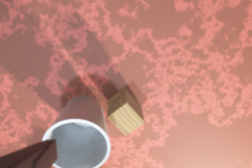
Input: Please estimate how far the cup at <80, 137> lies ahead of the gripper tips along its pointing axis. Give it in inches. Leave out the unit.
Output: 7.5
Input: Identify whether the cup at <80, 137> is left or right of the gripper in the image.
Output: left
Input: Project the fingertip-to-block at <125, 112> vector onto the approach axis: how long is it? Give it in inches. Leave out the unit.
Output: 6.6
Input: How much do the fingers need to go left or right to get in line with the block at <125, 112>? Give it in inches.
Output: 1.3 to the left
